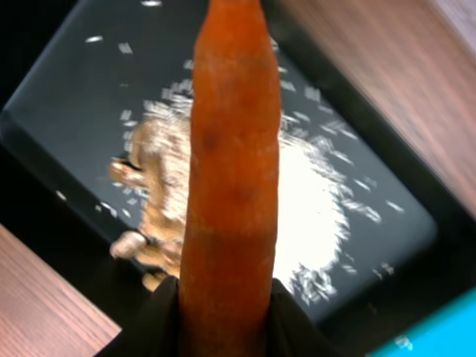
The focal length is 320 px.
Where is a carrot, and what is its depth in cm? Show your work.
Pixel: (233, 196)
Edges: (190, 176), (276, 181)
Apparent size = sqrt((276 - 190)**2 + (181 - 176)**2) = 86 px
Real size ~ 2.0 cm
Depth = focal length * real size / apparent size = 320 * 2.0 / 86 = 7.4 cm
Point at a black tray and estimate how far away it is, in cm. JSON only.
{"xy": [19, 25], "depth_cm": 17.7}
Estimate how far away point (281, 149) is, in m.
0.190
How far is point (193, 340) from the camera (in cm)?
7.3
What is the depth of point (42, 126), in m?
0.208
